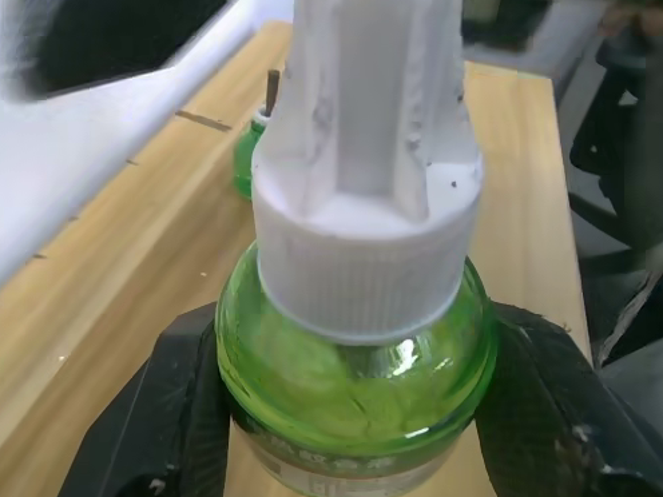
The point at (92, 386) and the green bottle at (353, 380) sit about 189 mm from each other.
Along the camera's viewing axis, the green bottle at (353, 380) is 65 mm out.
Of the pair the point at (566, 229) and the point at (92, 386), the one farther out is the point at (566, 229).
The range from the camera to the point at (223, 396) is 74 mm.
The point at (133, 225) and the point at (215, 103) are 142 mm apart.
